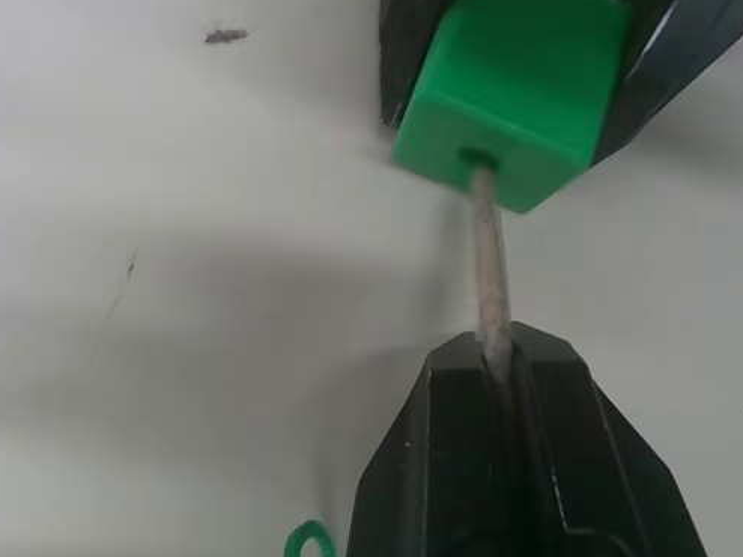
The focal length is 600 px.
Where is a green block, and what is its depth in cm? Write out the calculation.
Position in the image: (518, 77)
Edge pixels: (431, 47), (603, 115)
Apparent size = sqrt((603 - 431)^2 + (115 - 47)^2) = 185 px
Physical size: about 2.8 cm
Distance from the camera = focal length * physical size / apparent size = 600 * 2.8 / 185 = 9.1 cm
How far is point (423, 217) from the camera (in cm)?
11.2
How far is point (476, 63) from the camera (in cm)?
8.8
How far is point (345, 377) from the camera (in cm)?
10.5
